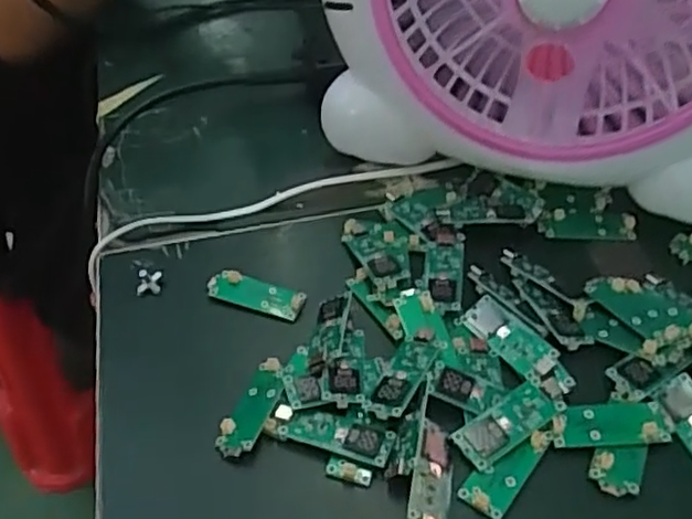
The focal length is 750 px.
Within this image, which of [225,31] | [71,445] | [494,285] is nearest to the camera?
[494,285]

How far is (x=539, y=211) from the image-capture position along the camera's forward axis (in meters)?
0.41

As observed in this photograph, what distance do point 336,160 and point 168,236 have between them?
4.39 inches

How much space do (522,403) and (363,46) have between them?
203 millimetres

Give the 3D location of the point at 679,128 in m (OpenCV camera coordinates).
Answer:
(0.158, -0.062, 0.364)

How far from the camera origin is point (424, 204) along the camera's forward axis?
41.9 centimetres

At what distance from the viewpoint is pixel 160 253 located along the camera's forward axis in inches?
16.31

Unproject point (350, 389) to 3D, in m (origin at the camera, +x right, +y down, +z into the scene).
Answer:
(0.002, 0.057, 0.329)

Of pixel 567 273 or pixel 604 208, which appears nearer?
pixel 567 273

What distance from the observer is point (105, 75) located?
0.54 meters

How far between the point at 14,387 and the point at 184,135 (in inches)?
26.86

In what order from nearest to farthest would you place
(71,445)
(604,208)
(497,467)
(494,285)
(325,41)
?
1. (497,467)
2. (494,285)
3. (604,208)
4. (325,41)
5. (71,445)

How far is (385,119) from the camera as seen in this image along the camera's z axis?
424 millimetres

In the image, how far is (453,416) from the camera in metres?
0.32

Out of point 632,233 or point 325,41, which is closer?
point 632,233

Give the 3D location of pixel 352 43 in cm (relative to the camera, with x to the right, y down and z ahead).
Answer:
(0.4, -11.8, 41.0)

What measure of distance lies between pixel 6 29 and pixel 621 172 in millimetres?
508

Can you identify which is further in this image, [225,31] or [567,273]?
[225,31]

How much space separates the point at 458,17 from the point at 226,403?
0.28 meters

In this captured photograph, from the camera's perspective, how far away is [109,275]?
0.40 m

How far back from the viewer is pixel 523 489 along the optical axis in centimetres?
30.3

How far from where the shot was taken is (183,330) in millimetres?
374

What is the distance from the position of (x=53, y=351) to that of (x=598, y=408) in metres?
0.80
